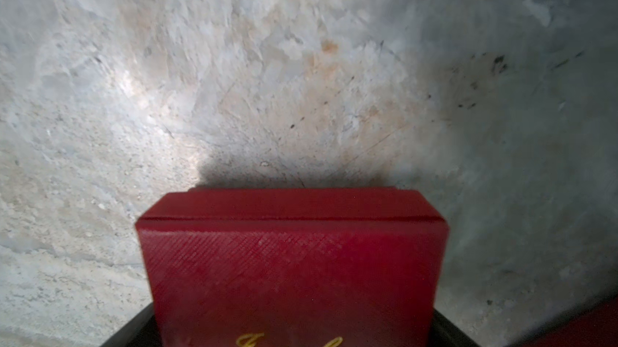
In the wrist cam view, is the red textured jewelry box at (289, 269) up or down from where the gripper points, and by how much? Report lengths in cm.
Up 3.4 cm.
